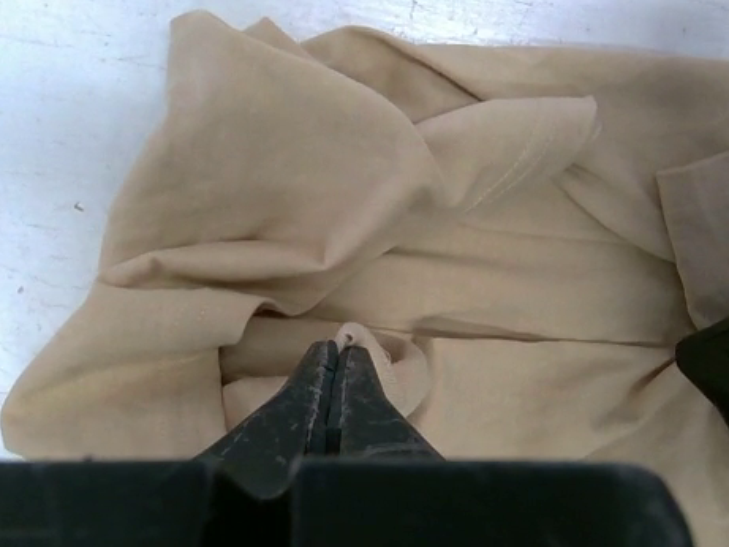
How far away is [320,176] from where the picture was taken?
20.3 cm

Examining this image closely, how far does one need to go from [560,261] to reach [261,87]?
139mm

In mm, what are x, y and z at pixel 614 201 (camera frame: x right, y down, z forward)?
(100, -29, 250)

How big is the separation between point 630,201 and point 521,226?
0.045 metres

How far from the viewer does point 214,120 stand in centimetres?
19.5

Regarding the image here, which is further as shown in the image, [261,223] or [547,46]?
[547,46]

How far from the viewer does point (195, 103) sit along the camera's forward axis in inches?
7.67

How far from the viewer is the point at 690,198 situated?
9.59 inches

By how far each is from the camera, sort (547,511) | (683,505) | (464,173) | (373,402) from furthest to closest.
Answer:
(683,505), (464,173), (373,402), (547,511)

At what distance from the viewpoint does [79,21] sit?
230mm

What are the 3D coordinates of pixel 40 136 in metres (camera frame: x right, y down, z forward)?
(-0.125, -0.053, 0.239)

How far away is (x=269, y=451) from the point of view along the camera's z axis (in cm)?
8.4

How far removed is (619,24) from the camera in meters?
0.236

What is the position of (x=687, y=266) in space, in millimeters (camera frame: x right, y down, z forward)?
(129, -3, 247)

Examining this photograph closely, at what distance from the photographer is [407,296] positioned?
0.254 meters

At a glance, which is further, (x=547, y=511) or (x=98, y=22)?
(x=98, y=22)

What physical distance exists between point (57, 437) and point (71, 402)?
14 millimetres

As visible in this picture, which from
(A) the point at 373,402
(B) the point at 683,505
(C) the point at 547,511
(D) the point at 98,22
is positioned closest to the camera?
(C) the point at 547,511

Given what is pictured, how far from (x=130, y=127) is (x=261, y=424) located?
180 millimetres

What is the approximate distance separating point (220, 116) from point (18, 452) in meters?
0.140

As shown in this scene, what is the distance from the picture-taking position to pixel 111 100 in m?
0.237

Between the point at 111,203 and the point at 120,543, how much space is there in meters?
0.209

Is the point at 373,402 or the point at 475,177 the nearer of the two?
the point at 373,402
